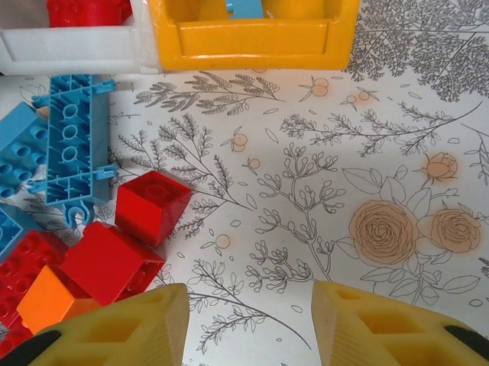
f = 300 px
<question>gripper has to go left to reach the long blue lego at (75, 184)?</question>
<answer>yes</answer>
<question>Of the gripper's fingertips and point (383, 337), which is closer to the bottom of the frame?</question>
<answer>Point (383, 337) is nearer the bottom of the frame than the gripper's fingertips.</answer>
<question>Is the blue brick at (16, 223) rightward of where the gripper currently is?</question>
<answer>no</answer>
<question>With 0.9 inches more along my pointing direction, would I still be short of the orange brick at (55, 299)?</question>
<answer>yes</answer>
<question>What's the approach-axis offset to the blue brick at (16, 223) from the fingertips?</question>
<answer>0.084 meters or so.</answer>
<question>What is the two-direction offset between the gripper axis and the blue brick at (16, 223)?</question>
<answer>The in-plane displacement from the gripper axis to the blue brick at (16, 223) amounts to 0.141 meters left and 0.027 meters down.</answer>
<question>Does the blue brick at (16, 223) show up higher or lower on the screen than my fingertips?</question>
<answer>The blue brick at (16, 223) is higher in the photo.</answer>
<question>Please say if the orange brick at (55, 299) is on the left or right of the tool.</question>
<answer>Pretty sure it's left.</answer>
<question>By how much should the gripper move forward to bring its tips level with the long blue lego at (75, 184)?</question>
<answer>The long blue lego at (75, 184) is 0.100 meters ahead.</answer>
